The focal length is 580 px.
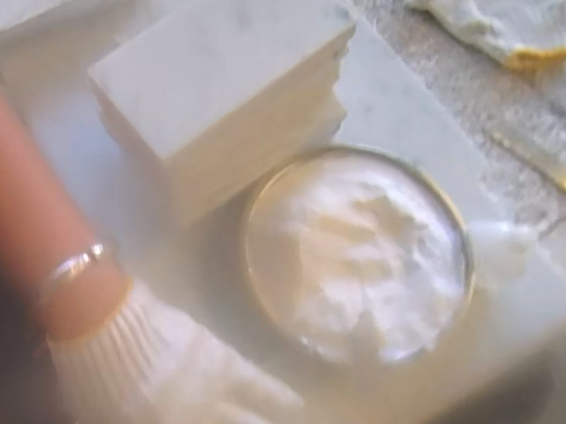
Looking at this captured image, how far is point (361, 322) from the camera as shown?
0.403 metres

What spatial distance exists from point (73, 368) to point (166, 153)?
128 mm

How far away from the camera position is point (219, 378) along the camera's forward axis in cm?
33.5

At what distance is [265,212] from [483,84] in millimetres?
240

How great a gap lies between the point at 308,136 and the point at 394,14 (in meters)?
0.188

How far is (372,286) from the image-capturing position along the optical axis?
0.412 meters

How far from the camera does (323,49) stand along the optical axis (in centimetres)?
35.7

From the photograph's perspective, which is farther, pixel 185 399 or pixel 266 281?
pixel 266 281

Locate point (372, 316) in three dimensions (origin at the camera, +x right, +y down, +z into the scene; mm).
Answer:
(53, 67, 406)

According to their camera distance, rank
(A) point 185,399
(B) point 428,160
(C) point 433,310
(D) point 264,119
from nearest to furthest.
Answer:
(A) point 185,399 → (D) point 264,119 → (C) point 433,310 → (B) point 428,160

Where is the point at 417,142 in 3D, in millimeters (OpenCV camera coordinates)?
(102, -58, 496)

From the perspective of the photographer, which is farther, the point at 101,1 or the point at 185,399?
the point at 101,1

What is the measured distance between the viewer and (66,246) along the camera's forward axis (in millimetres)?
312

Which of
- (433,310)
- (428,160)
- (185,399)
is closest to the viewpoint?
(185,399)

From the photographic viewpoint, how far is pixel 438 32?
0.538 metres

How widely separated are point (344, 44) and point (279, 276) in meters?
0.156

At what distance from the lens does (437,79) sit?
20.76 inches

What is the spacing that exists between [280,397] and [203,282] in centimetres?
10.6

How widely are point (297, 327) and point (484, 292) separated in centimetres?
15.0

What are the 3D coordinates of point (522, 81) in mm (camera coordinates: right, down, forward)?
(191, -111, 532)

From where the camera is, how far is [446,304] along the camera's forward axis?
0.415 meters

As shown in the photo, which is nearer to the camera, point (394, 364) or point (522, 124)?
point (394, 364)

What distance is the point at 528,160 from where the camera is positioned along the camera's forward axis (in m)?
0.510
